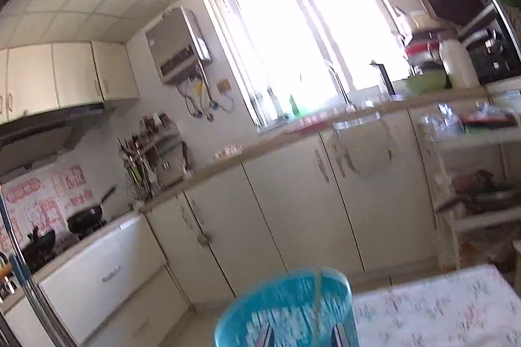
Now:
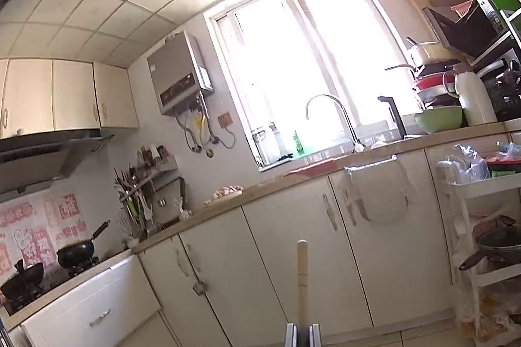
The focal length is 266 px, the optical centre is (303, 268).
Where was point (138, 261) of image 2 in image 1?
[145, 219]
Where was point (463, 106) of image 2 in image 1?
[447, 71]
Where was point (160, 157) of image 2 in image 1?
[162, 124]
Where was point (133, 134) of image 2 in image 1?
[134, 105]
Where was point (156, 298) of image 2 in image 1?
[163, 253]
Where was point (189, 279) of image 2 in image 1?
[194, 232]
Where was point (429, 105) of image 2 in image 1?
[419, 71]
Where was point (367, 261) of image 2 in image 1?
[356, 210]
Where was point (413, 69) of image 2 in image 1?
[403, 37]
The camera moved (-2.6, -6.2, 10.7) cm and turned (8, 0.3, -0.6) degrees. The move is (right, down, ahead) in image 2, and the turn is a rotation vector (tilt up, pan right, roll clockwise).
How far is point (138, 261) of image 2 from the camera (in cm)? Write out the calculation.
Match in image 1: (145, 219)
Lens distortion: too large to triangulate
Depth ≈ 123.0 cm
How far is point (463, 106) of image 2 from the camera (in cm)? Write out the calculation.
Match in image 1: (447, 71)
Lens distortion: too large to triangulate
Depth ≈ 76.8 cm
